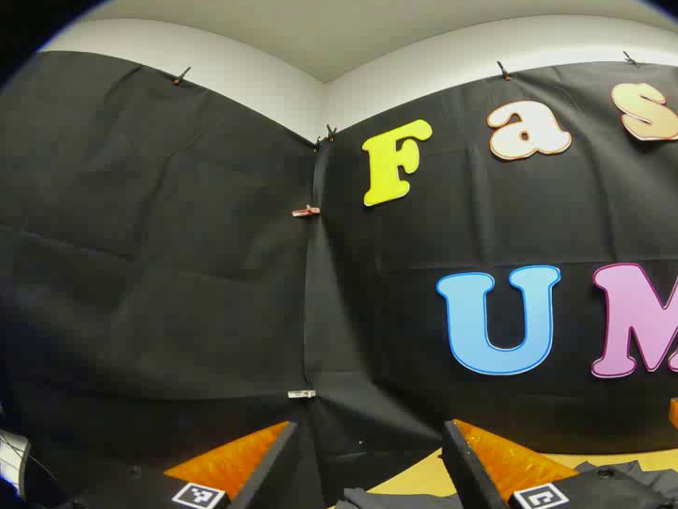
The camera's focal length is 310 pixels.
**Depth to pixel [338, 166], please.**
121.9 cm

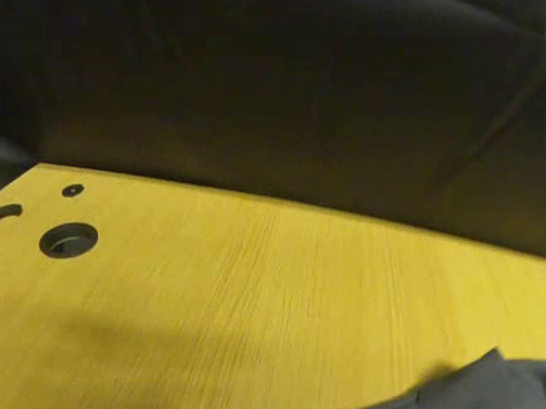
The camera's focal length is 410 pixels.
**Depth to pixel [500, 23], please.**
21.7 cm

